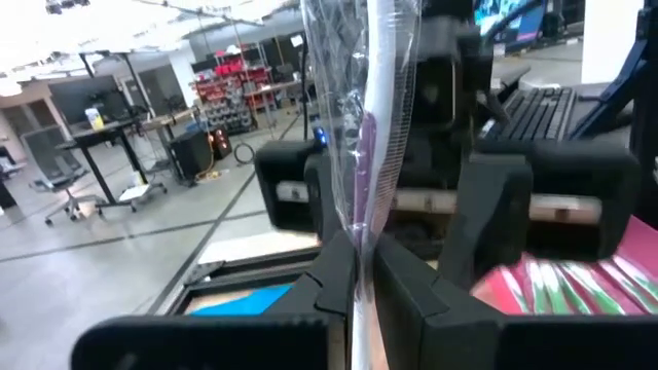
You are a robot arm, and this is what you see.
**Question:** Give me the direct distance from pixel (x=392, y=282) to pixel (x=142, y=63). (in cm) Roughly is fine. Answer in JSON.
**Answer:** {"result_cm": 563}

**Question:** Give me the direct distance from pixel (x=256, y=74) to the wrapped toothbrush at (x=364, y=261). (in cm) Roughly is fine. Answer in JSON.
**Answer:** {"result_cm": 567}

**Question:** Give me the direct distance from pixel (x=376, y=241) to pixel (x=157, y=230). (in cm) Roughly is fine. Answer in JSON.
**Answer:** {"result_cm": 352}

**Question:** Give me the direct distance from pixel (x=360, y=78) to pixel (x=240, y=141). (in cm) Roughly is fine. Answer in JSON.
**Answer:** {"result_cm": 549}

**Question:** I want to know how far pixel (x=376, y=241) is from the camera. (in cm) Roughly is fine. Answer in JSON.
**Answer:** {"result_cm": 10}

